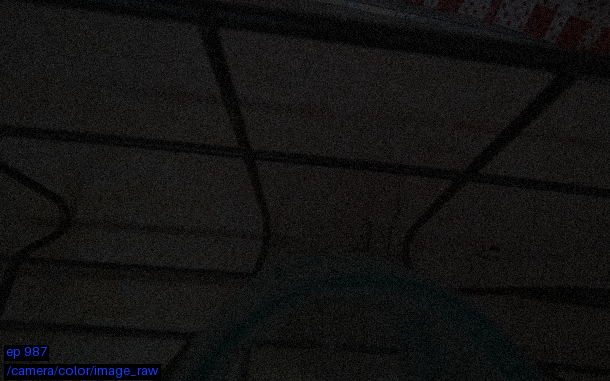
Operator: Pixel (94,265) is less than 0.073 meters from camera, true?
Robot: no
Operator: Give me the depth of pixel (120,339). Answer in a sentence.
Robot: The depth is 0.144 meters.
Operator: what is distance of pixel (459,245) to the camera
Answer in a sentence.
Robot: I'd estimate 0.161 meters.
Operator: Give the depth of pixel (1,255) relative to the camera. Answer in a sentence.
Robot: It's roughly 0.154 meters from the lens.
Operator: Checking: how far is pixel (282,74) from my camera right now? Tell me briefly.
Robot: Maybe 0.196 meters.
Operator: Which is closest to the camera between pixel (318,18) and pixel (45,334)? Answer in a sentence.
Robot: Pixel (318,18) sits closer.
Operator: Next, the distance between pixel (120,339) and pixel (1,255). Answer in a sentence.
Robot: The distance is about 0.076 meters.
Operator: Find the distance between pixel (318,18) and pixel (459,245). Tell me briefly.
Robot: roughly 0.149 meters
